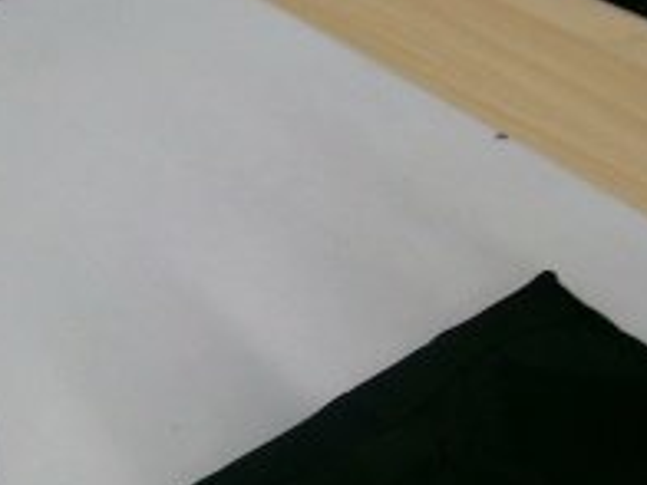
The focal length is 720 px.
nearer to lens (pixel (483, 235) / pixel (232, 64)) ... Pixel (483, 235)
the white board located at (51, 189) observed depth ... 0.226 m
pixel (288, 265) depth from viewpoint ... 0.201 m
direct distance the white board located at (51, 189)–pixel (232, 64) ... 0.077 m
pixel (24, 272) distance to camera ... 0.207 m
